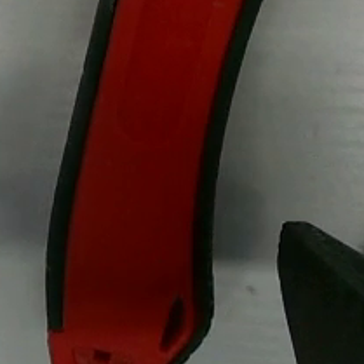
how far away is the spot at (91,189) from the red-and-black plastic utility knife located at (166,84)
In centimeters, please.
It's about 2.7 centimeters.
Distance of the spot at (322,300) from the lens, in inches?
Estimated at 4.8 inches.
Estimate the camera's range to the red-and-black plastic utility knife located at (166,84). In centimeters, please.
Roughly 13.4 centimeters.
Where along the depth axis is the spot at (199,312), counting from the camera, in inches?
The spot at (199,312) sits about 6.2 inches away.
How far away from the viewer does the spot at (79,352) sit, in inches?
Its depth is about 6.3 inches.
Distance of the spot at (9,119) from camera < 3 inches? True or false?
false
